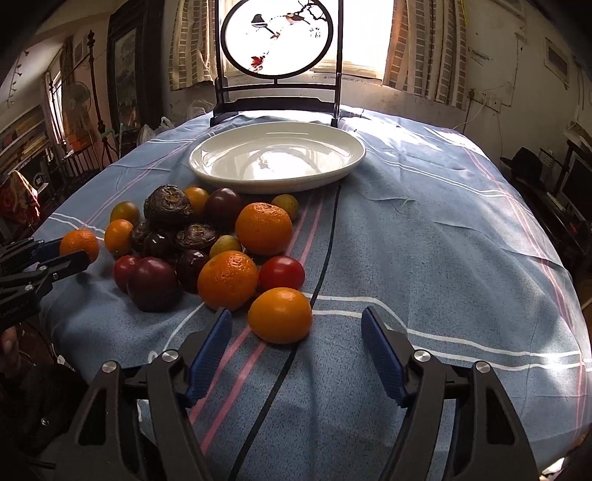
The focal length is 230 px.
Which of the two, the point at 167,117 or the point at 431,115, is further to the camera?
the point at 167,117

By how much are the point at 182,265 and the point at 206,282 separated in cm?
3.6

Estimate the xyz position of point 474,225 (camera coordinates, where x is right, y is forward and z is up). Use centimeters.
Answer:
(22.5, 22.5, 3.3)

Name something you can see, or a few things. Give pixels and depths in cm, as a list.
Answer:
- smooth orange fruit (280, 315): 12.0 cm
- striped blue cloth (444, 241): 19.7 cm

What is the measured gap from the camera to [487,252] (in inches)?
7.40

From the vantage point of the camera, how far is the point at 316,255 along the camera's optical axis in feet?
0.629

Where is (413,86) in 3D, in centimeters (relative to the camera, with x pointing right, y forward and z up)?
(52.6, 73.5, 75.7)

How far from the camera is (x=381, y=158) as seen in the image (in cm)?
35.7

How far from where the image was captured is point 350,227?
21.2 cm

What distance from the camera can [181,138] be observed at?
1.505 ft

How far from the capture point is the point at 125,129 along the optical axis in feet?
4.054

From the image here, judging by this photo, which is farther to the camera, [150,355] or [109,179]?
[109,179]

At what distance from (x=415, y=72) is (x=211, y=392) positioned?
1206mm

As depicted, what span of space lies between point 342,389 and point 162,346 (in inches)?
4.34

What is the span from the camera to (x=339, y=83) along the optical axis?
457 mm

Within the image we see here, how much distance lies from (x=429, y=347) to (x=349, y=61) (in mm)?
1354

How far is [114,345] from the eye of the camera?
101 mm

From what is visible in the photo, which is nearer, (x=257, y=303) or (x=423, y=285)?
(x=257, y=303)
